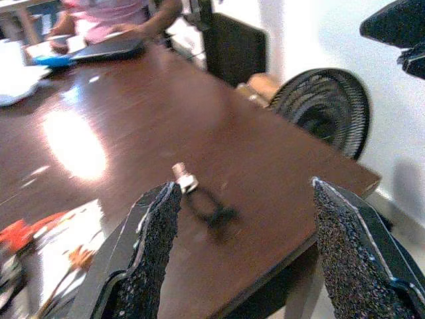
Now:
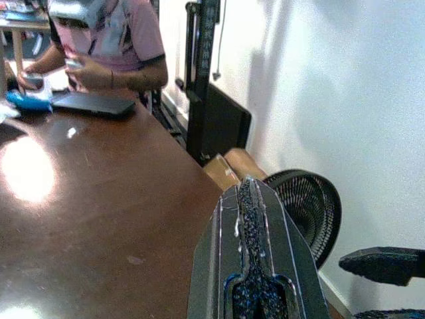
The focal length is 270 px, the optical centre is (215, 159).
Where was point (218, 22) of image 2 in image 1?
out of view
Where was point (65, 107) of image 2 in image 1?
[83, 58]
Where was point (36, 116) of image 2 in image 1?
[62, 72]
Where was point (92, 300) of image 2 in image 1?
[141, 180]
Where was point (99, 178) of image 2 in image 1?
[127, 104]
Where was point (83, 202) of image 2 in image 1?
[118, 122]
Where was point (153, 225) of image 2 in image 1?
[180, 126]
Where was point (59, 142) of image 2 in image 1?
[87, 86]
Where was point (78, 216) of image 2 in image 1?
[116, 132]
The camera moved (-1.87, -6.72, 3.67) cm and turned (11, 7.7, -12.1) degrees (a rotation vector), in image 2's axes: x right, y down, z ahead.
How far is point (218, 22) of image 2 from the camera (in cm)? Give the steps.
Match in image 1: out of view, so can't triangulate
Depth by eye: about 94.9 cm
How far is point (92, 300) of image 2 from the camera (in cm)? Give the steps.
Match in image 1: (141, 180)
Lens distortion: small
With the camera's turn undone = (141, 180) rotated by (-11, -7.7, 12.1) degrees = (89, 214)
Shift in y = 214 - 300 = -86 px
Pixels from centre = 214 - 159 = 55 px
Depth = (focal length * move down - pixels from centre * move ahead) / shift = (270 * (-6.72) - 55 * 3.67) / (-86) = (-1814.4 - 201.85) / (-86) = -2016.25 / (-86) = 23.4 cm
